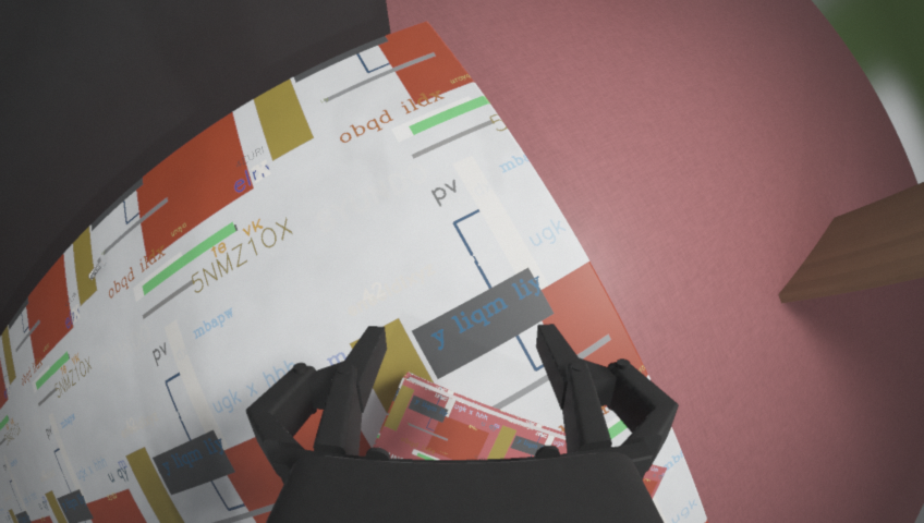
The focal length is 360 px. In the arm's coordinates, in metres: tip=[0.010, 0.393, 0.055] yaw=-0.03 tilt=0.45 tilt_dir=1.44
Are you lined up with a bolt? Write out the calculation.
Bolt: pixel (98, 266)
Going straight down, the gripper lands at: (455, 335)
Error right in the image ~ -0.296 m
Error up in the image ~ 0.039 m
Image right, in the arm's axes = (cos(yaw), sin(yaw)) = (cos(-0.03), sin(-0.03)) = (1.000, -0.030)
Image up, in the arm's axes = (-sin(yaw), cos(yaw)) = (0.030, 1.000)
Move = error right * image right + error up * image up = -0.296 * (1.000, -0.030) + 0.039 * (0.030, 1.000) = (-0.295, 0.048) m
Target = tip + move = (0.010, 0.393) + (-0.295, 0.048) = (-0.285, 0.441) m
Length of the move = sqrt((-0.295)**2 + 0.048**2) = 0.299 m
Lined up (within 0.02 m)? 0.299 >= 0.02, so no
